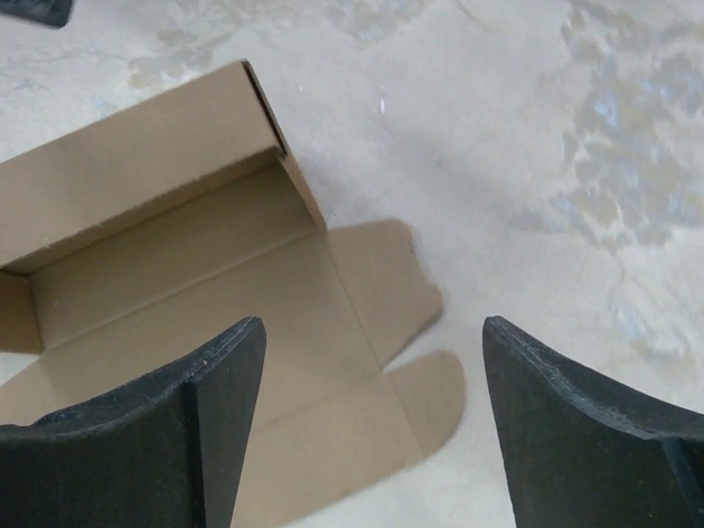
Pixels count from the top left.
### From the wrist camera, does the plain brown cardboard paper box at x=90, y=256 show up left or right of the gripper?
left

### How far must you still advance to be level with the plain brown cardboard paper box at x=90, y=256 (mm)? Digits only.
110

